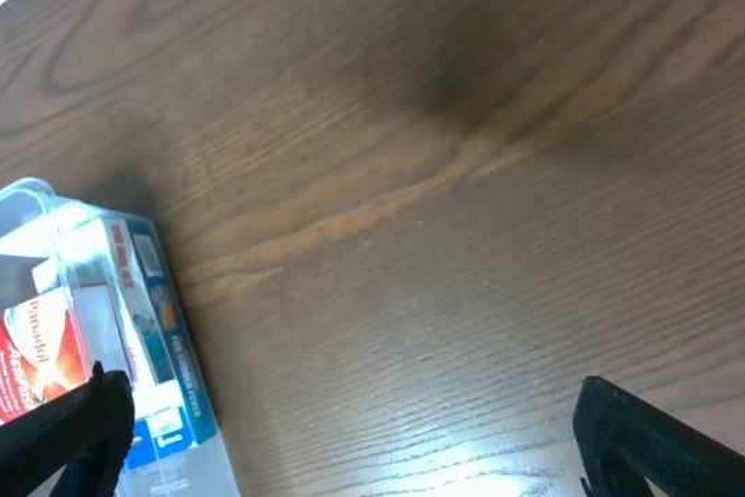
Question: In which direction and by how much should the end effector translate sideways to align with the container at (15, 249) in centimetres? Tell me briefly.
Answer: Probably 24.7 centimetres left.

Question: Would the container remain out ahead of the end effector after it moves 9 centimetres forward? Answer yes or no.
Answer: yes

